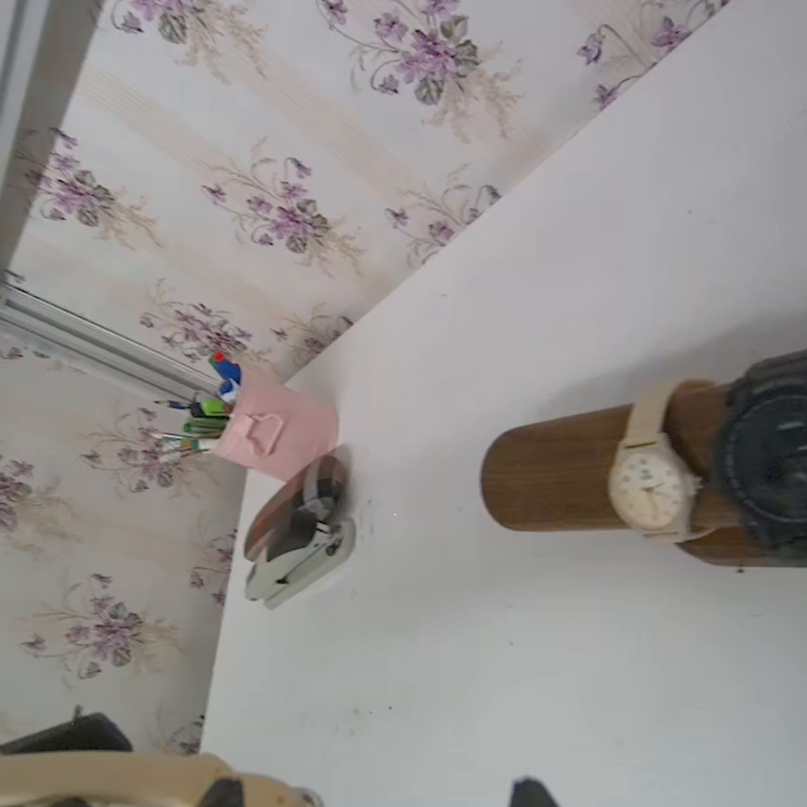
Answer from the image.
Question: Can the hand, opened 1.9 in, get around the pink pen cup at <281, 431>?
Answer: Nope

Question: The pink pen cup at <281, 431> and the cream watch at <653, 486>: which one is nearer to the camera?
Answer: The cream watch

